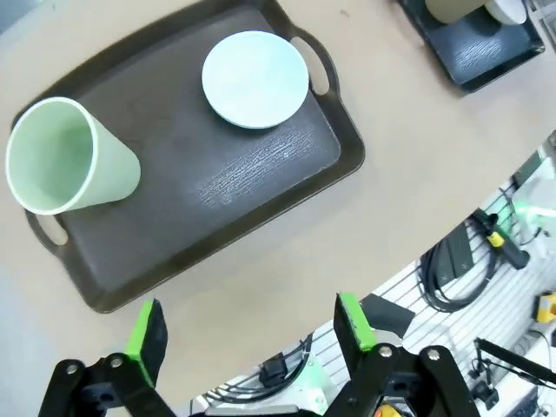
which one is more distant the spot at pixel (281, 400) or the spot at pixel (460, 237)
Reply in plain English.
Probably the spot at pixel (460, 237).
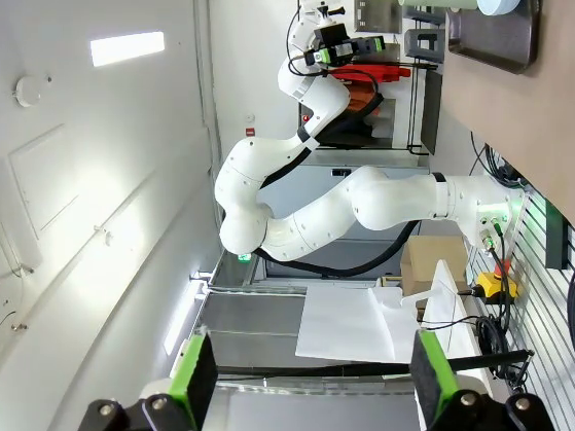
which one is more distant the spot at pixel (212, 19) or the spot at pixel (21, 23)
Reply in plain English.
Probably the spot at pixel (212, 19).
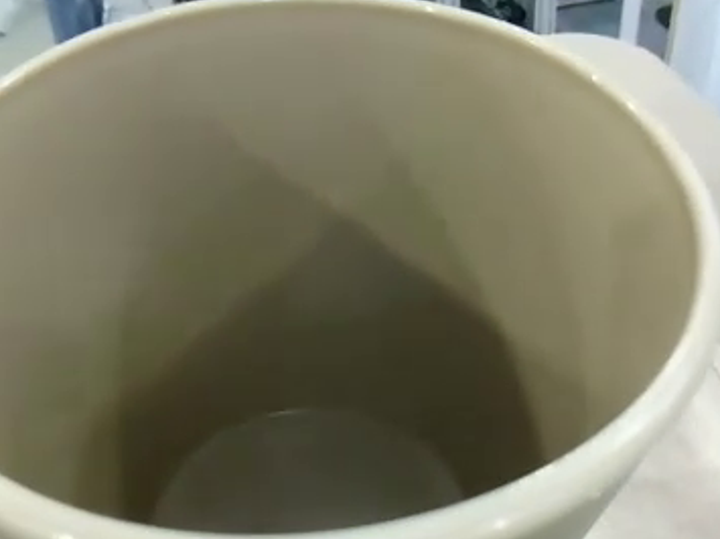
which one is more distant the spot at pixel (605, 15) or the spot at pixel (581, 110)
Reply in plain English.
Probably the spot at pixel (605, 15).
